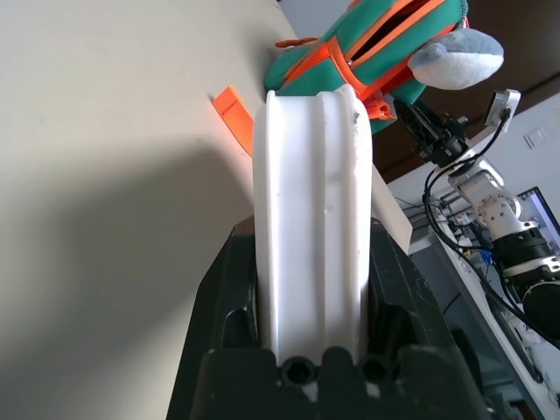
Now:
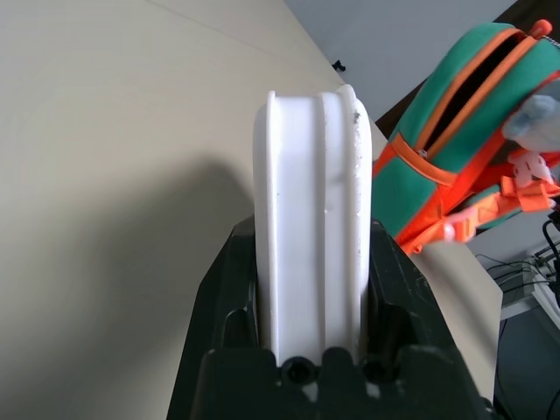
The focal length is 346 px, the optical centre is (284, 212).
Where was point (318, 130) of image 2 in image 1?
moved
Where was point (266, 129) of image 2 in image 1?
moved
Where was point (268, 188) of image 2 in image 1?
moved
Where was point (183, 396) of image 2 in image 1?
on the gripper
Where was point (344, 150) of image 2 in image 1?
moved
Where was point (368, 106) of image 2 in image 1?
hidden
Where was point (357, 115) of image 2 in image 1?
on the gripper
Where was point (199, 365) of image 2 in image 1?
on the gripper
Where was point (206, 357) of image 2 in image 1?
on the gripper
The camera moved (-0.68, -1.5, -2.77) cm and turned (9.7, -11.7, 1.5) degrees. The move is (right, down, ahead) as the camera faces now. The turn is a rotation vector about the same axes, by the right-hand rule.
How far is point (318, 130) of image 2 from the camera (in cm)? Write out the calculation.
Same point in image 1: it moved, so can't triangulate
Depth ≈ 8.3 cm
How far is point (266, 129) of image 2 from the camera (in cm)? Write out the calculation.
Same point in image 1: it moved, so can't triangulate
Depth ≈ 8.1 cm
